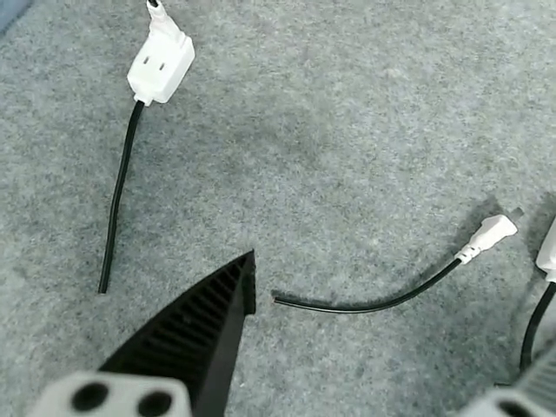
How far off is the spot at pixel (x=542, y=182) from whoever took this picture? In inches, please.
11.0
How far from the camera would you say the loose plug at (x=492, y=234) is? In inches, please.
9.8
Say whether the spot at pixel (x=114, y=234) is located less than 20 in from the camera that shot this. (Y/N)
Y
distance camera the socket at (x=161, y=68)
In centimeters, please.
26.6
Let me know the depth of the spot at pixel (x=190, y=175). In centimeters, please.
26.4
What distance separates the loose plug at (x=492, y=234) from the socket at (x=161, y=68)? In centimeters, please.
24.1
